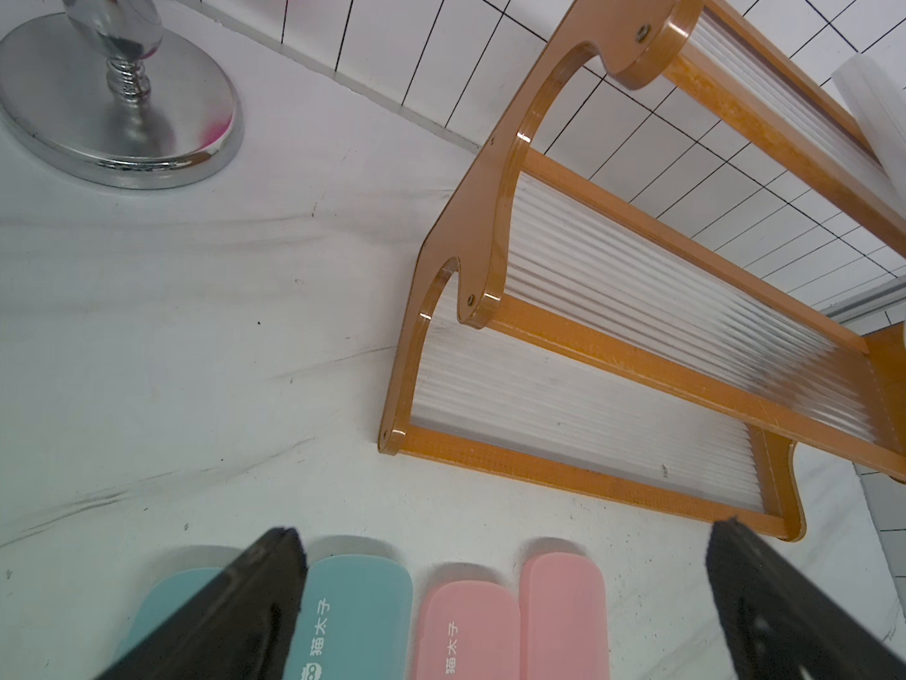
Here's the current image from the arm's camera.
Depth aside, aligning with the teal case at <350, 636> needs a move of three inches left and eight inches down.
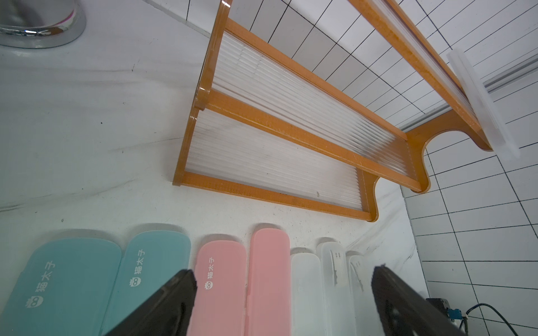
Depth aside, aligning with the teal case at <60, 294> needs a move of nine inches left and four inches down.
